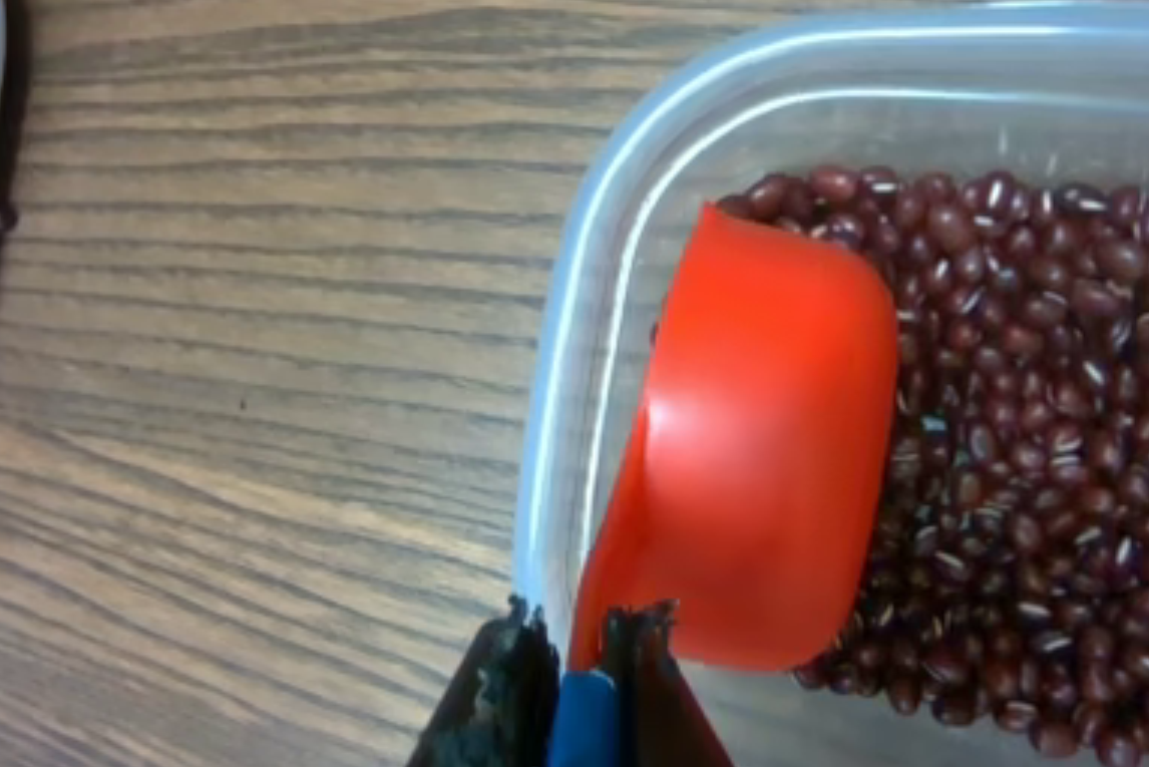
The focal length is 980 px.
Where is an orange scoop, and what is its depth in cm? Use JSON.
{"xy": [738, 521], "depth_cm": 11.3}
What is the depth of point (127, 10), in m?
0.26
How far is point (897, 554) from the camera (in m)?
0.17
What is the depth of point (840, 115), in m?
0.14
